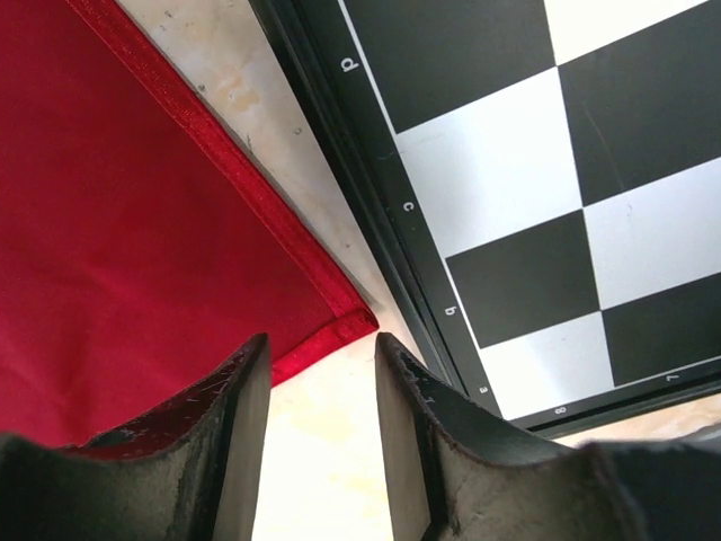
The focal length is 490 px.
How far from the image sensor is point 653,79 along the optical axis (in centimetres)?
10.5

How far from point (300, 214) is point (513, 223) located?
58 millimetres

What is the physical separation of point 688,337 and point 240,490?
134 millimetres

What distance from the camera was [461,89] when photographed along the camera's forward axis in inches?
4.06

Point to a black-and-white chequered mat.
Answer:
(590,169)

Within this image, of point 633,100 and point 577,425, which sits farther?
point 577,425

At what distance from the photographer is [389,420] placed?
0.364ft

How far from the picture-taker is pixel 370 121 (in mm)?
106

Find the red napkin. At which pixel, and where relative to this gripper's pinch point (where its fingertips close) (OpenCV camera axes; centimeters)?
[61, 203], offset (-7.3, -4.0, -1.6)

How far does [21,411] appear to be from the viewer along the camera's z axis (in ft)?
0.59

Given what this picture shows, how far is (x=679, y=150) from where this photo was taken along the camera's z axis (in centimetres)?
11.4

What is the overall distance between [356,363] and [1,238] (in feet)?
0.39

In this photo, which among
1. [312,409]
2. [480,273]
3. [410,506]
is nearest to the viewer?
[410,506]

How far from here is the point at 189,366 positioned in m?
0.17

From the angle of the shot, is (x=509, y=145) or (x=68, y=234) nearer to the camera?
(x=509, y=145)

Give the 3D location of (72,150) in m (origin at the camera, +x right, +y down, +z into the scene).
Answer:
(-0.076, -0.032, 0.125)

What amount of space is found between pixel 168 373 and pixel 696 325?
17.0 cm

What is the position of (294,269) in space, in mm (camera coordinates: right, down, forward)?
(-21, 0, 150)

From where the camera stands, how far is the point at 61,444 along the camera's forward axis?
0.19 meters
